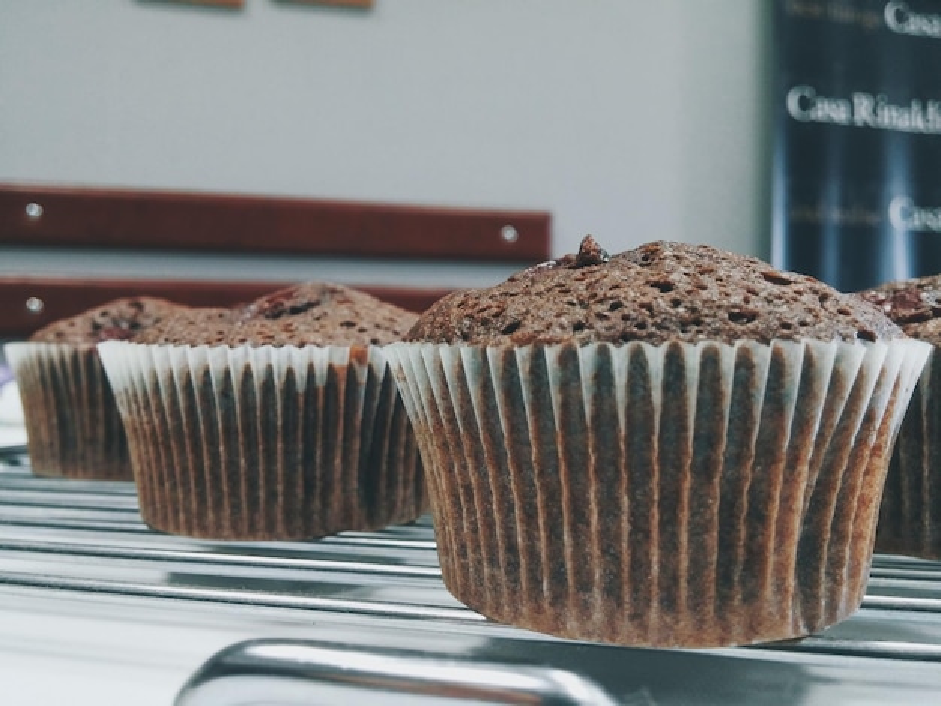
1. Check if the blurred background muffin at pixel (x=271, y=418) is closer to camera than the cupcake at pixel (x=657, y=445).
no
2. What depth would a depth sensor at the camera report for the spot at pixel (x=495, y=505) (cm)?
Estimated at 20.0 cm.
3. Need depth of the spot at pixel (x=792, y=494) from the camera. Report lengths in cm.
Estimated at 18.7 cm.
4. Where along the depth axis is the spot at pixel (x=429, y=370), counting from the camera (cm)?
About 20.2 cm.
